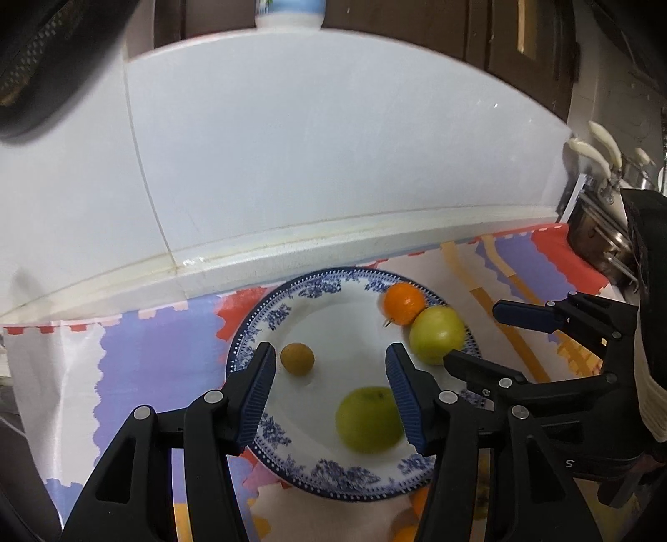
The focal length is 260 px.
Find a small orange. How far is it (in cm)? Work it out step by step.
Position in the image: (404, 302)
Edge pixels: (387, 318), (417, 287)
Size in pixels = √((417 - 387)² + (318 - 287)²) = 43 px
Real size ≈ 3.9 cm
Depth = focal length × real size / size in pixels = 260 × 3.9 / 43 = 23.6 cm
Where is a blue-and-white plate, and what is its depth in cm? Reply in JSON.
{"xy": [329, 311], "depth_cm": 24.5}
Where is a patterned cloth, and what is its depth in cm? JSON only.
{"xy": [177, 350], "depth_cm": 20.4}
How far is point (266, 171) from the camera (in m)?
0.199
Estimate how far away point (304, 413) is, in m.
0.175
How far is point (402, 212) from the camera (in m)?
0.280
